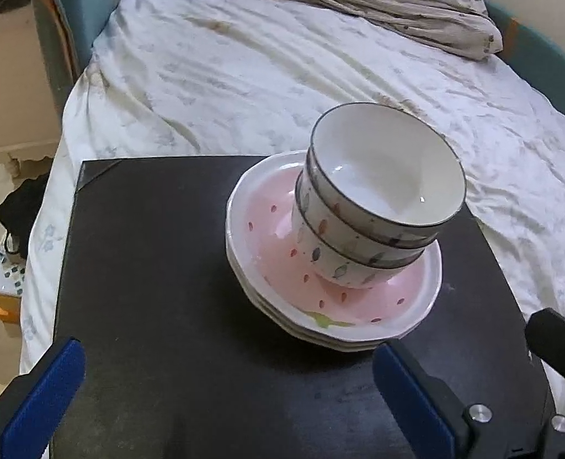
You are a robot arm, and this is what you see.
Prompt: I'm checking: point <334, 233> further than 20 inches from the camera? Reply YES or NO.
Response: NO

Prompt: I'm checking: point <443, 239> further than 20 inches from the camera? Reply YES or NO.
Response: NO

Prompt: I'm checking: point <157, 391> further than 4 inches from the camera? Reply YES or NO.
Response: YES

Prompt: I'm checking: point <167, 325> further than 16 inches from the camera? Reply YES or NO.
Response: NO

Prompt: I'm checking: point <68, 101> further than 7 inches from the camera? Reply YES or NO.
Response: YES

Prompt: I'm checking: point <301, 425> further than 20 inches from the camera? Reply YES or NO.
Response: NO

